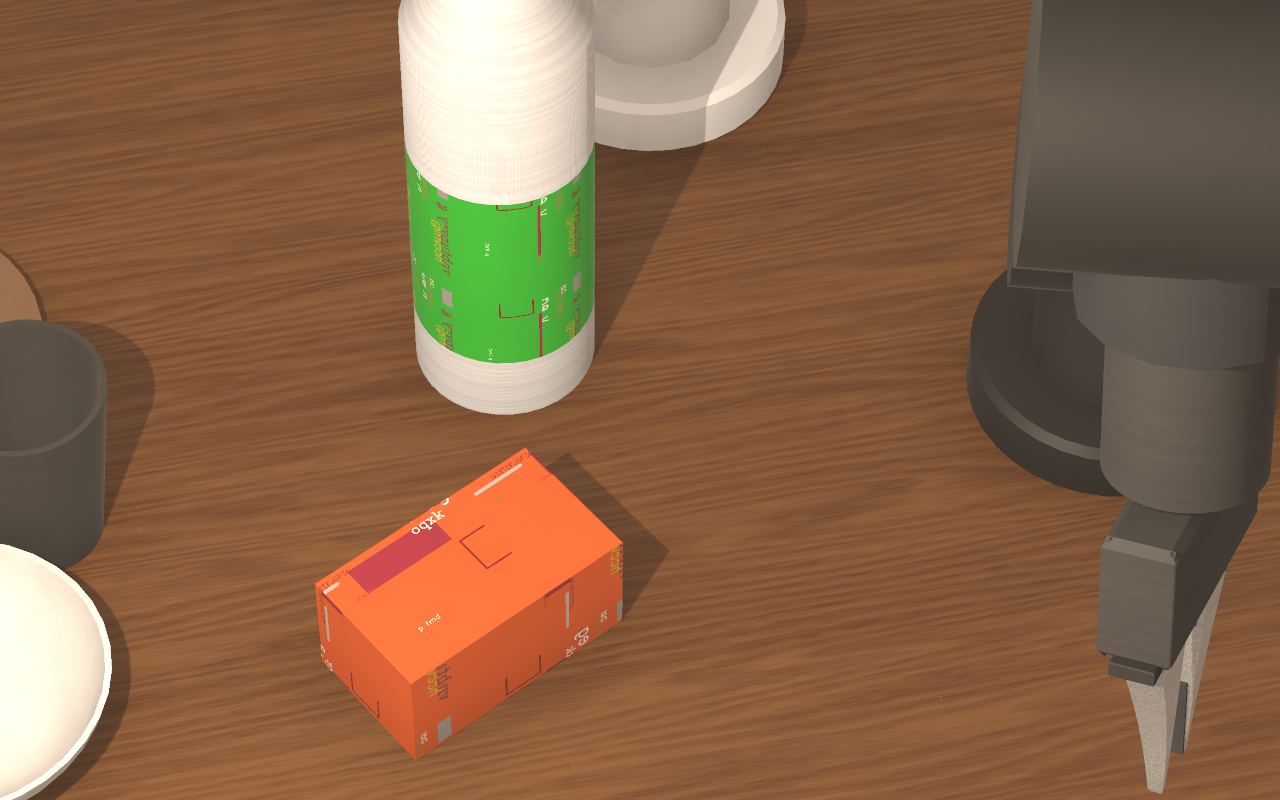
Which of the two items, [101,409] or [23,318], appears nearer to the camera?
[101,409]

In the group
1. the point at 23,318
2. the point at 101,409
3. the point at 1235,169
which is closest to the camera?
the point at 1235,169

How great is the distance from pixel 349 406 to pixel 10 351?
0.180m

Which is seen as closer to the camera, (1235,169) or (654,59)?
(1235,169)

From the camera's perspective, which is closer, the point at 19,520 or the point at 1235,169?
the point at 1235,169

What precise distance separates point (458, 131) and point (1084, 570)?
368mm

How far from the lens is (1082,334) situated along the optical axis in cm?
181.2

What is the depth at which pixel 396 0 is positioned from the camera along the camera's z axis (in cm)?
205.3

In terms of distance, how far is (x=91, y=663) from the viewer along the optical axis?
5.763 feet

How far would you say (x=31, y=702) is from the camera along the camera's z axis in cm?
177.1

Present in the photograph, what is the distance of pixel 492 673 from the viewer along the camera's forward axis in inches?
69.07

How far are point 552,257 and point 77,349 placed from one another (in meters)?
0.223

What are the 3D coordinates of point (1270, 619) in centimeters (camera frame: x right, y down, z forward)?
(29.5, 10.3, 181.3)

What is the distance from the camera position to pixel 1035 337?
1855 mm

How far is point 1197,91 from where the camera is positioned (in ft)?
3.949

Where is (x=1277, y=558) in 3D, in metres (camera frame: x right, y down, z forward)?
(0.302, 0.075, 1.834)

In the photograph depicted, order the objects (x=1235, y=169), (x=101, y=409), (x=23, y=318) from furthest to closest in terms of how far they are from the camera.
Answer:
(x=23, y=318), (x=101, y=409), (x=1235, y=169)

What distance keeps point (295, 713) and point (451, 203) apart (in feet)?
0.801

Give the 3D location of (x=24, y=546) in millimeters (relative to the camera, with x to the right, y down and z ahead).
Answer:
(-286, 68, 1800)

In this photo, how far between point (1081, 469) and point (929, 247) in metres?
0.170

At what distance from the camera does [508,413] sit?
1882 mm

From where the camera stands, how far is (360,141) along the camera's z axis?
6.533 feet

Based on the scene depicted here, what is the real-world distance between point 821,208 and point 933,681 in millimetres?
292
